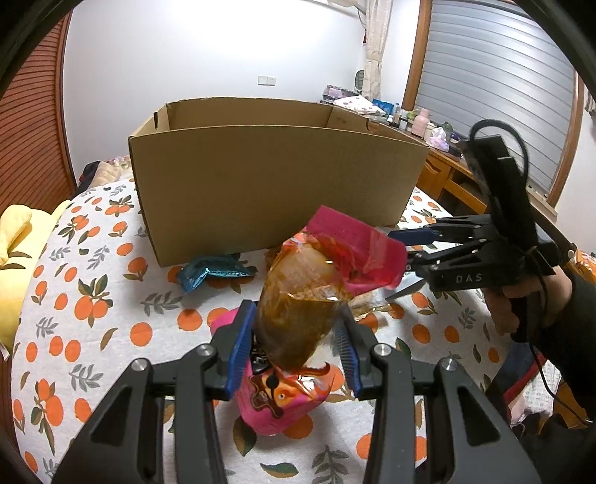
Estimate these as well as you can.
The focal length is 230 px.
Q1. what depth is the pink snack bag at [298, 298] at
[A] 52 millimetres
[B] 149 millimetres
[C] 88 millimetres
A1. [C] 88 millimetres

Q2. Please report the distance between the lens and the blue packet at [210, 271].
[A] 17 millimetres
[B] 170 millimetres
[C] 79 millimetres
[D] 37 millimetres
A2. [B] 170 millimetres

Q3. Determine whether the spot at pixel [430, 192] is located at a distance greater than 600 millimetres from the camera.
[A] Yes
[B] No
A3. [A] Yes

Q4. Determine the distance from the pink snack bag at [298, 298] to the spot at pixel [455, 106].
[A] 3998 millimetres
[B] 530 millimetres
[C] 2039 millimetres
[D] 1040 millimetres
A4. [C] 2039 millimetres

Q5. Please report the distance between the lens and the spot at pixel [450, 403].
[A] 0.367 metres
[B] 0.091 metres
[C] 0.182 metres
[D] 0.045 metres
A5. [D] 0.045 metres

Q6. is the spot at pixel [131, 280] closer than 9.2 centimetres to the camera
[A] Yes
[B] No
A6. [B] No

